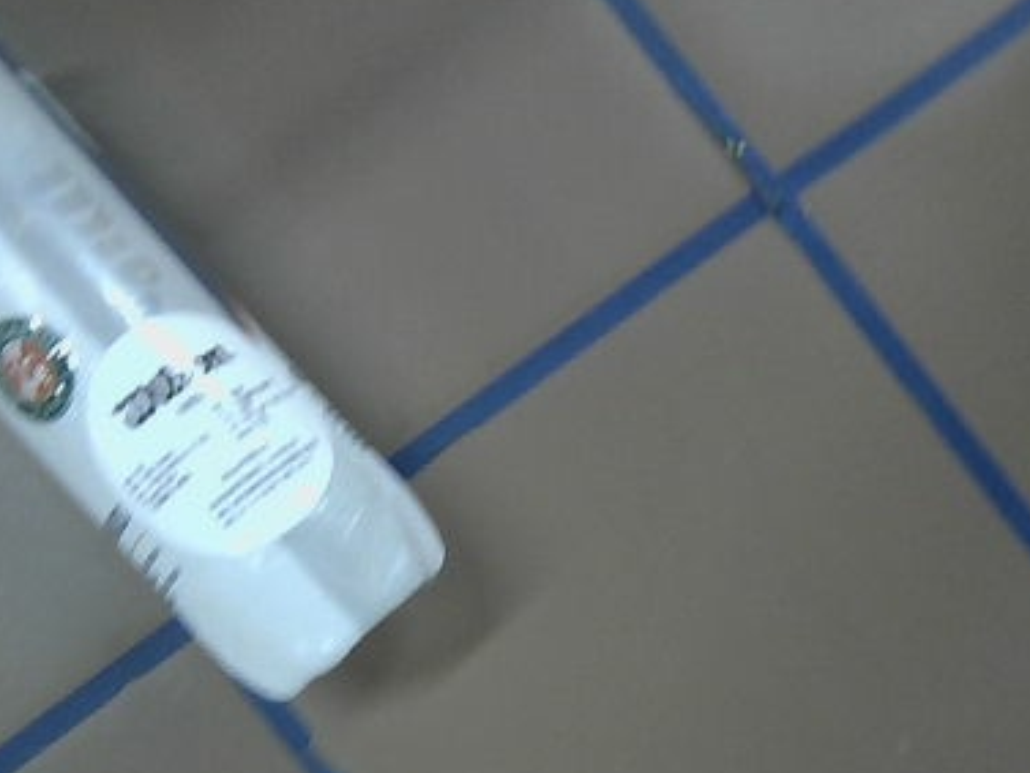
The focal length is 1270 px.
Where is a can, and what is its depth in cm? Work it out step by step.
Pixel: (110, 361)
Edges: (8, 425), (188, 265)
Size in pixels = sqrt((188 - 8)^2 + (425 - 265)^2) = 241 px
Physical size ≈ 6.7 cm
Depth = focal length * physical size / size in pixels = 1270 * 6.7 / 241 = 35.3 cm
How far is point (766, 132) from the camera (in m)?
0.424
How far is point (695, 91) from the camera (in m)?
0.422
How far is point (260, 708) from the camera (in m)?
0.412
